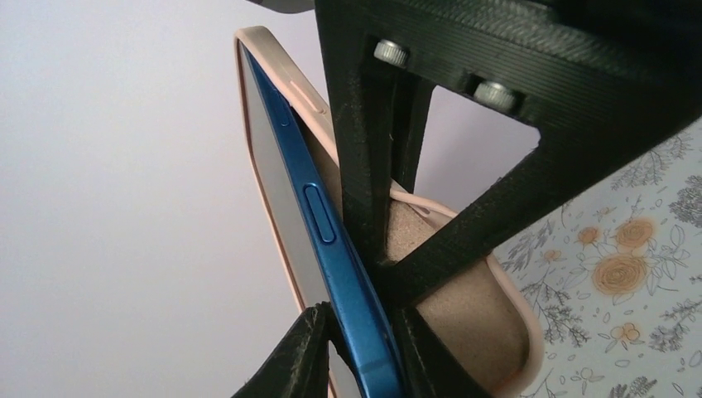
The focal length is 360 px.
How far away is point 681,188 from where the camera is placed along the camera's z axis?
290 mm

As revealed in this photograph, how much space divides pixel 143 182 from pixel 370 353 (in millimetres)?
361

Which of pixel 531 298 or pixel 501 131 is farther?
pixel 501 131

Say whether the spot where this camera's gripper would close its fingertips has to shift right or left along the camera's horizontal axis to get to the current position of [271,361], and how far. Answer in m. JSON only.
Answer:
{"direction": "left", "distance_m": 0.016}

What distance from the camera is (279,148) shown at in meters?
0.114

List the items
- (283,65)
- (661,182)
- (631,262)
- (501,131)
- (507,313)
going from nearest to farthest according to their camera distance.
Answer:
(507,313), (283,65), (631,262), (661,182), (501,131)

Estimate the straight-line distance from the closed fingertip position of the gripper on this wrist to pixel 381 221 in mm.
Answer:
29

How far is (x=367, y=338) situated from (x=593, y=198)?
0.373m

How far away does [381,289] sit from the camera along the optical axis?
0.095m

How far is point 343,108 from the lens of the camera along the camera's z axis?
79mm

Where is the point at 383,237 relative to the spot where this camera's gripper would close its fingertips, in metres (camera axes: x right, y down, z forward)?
(0.006, -0.024, 0.001)

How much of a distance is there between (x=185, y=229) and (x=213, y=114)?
12.2cm

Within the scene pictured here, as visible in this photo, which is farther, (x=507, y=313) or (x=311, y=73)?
(x=311, y=73)

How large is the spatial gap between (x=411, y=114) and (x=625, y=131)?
57 mm

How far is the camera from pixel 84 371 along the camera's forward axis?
368mm

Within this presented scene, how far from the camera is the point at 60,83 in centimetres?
33.8

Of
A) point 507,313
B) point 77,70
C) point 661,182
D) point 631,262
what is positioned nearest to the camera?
point 507,313

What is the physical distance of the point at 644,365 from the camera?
0.228 meters

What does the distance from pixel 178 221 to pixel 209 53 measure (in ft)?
0.572

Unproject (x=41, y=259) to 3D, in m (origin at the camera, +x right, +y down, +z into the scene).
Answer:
(-0.306, 0.061, 0.349)

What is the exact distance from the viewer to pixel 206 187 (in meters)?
0.371

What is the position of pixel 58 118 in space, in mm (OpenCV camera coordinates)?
(-283, -76, 341)

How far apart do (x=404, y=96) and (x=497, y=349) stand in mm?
70

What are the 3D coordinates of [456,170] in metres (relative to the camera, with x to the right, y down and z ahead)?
(0.124, -0.033, 0.428)

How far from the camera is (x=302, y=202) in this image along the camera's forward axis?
9.8 cm

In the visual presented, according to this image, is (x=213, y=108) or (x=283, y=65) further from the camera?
(x=213, y=108)

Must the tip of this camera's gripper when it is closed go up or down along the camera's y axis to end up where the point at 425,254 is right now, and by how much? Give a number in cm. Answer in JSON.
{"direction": "up", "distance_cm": 2.1}
